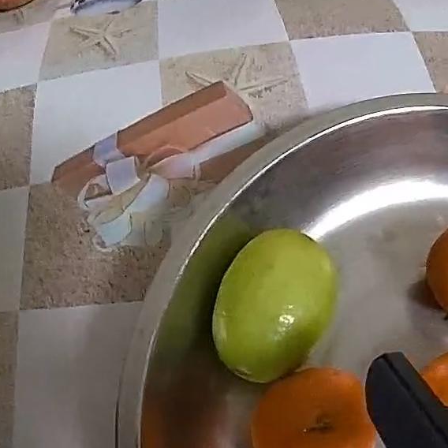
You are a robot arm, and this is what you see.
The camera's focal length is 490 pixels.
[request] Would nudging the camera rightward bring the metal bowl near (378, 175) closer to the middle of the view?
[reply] Yes.
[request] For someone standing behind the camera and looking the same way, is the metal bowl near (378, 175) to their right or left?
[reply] Right.
